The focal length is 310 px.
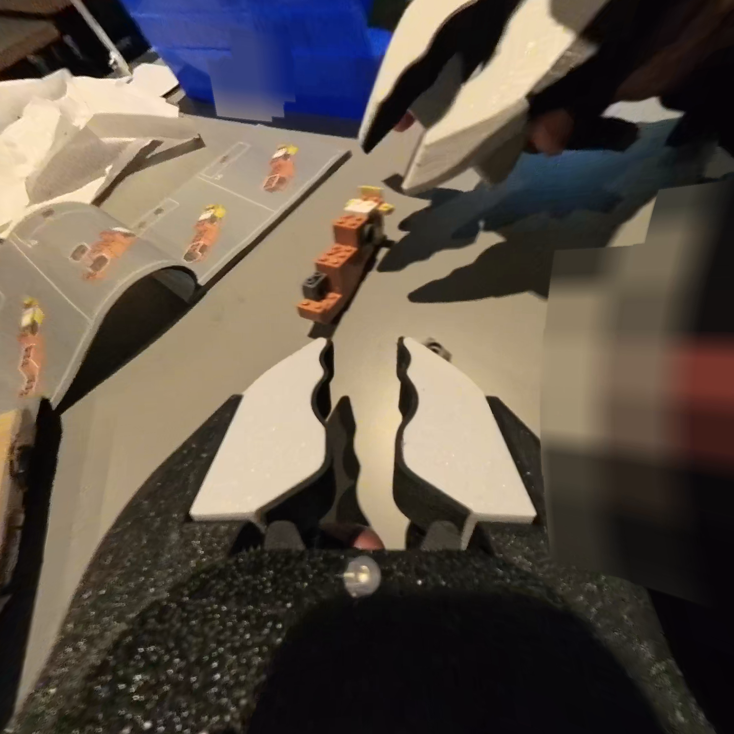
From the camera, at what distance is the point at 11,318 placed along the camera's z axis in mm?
218

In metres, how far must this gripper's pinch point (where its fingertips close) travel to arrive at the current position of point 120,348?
0.19

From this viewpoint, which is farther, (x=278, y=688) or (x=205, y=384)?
(x=205, y=384)

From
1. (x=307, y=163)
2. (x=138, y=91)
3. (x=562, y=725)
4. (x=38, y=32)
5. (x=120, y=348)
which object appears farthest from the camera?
(x=38, y=32)

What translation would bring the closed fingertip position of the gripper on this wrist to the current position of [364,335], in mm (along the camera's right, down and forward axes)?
(-1, -9, 51)

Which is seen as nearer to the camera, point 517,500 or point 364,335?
point 517,500

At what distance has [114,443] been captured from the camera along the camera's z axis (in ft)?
0.61

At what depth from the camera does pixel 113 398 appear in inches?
7.94

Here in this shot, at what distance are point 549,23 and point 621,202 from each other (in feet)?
0.46

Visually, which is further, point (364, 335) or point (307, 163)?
point (307, 163)

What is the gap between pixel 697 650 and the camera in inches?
4.78

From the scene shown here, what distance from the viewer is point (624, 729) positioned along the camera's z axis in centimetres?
3.6

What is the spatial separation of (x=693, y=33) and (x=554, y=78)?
0.09m

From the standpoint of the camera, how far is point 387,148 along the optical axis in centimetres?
27.6

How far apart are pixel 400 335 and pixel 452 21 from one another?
14.2 cm

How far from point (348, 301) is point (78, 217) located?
209 mm

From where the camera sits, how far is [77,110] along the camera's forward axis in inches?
12.25

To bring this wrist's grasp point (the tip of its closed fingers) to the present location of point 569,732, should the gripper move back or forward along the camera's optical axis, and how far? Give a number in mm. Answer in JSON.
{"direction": "back", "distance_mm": 107}

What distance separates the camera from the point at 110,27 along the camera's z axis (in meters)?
1.27

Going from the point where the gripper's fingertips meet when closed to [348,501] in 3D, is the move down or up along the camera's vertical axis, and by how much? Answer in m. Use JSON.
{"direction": "down", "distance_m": 0.077}

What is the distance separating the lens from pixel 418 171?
0.14 m

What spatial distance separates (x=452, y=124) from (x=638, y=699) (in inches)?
6.72

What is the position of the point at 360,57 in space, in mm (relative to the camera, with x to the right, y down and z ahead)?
(-5, -254, 253)

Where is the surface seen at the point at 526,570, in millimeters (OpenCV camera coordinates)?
(28, 35, 53)

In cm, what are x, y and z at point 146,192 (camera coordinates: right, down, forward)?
(-22.2, -17.5, 30.9)

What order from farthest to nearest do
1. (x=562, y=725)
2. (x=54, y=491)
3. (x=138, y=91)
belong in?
(x=138, y=91), (x=54, y=491), (x=562, y=725)

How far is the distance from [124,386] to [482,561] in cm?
23.8
